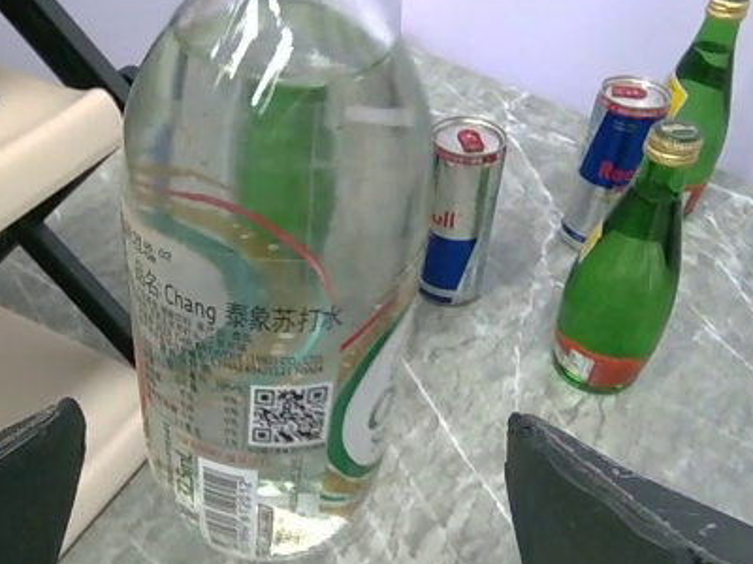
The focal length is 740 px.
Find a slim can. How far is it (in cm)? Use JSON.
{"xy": [467, 145], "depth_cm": 48.3}
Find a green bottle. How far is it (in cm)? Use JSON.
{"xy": [618, 297], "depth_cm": 45.0}
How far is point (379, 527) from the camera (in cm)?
43.4
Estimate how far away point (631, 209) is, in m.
0.426
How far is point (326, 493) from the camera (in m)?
0.174
